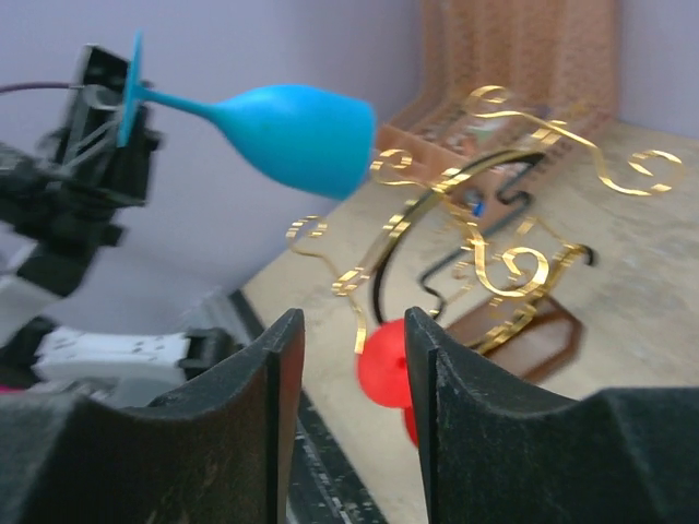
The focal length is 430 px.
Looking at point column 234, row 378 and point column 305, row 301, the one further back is point column 305, row 301.
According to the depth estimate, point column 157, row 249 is 82 cm from the camera.
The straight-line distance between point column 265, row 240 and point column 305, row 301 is 21 cm.
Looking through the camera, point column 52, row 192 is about 37 cm away.
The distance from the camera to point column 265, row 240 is 93 cm.
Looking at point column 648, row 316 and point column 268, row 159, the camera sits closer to point column 268, row 159.
